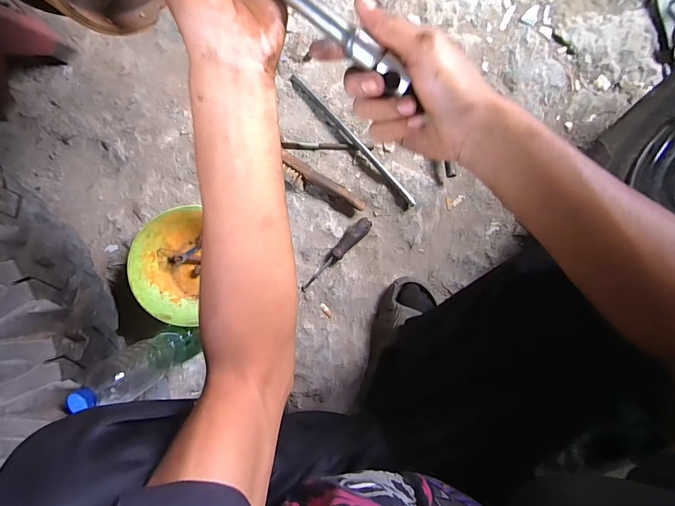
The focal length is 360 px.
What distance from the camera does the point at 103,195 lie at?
0.636 m

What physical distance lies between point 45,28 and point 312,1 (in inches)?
23.41

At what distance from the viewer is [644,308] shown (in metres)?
0.255

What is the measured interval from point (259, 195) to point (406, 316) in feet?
1.428

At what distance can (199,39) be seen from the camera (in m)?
0.230

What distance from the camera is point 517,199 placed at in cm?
27.0

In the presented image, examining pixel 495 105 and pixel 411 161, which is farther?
pixel 411 161

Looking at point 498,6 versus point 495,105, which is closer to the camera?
point 495,105

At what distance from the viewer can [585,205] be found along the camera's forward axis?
0.813 feet

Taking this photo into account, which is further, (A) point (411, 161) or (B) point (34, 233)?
(A) point (411, 161)

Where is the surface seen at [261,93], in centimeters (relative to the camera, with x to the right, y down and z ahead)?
(-5.4, -11.3, 25.5)

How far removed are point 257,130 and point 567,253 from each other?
254 millimetres

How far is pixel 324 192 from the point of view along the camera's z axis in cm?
68.6

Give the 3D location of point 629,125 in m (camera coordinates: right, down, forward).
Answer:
(0.516, -0.225, 0.635)

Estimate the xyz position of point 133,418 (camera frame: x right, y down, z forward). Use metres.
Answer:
(-0.157, 0.127, 0.277)

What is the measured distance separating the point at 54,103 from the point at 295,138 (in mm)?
412

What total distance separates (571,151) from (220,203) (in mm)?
251

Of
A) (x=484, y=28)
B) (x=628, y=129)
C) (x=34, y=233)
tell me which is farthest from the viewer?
(x=484, y=28)

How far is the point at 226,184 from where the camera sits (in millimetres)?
264

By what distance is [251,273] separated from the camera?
28.6 centimetres

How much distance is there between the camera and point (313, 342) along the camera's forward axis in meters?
0.660

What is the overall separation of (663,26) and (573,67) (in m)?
0.217

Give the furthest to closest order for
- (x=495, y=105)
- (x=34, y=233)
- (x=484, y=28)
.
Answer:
(x=484, y=28) > (x=34, y=233) > (x=495, y=105)
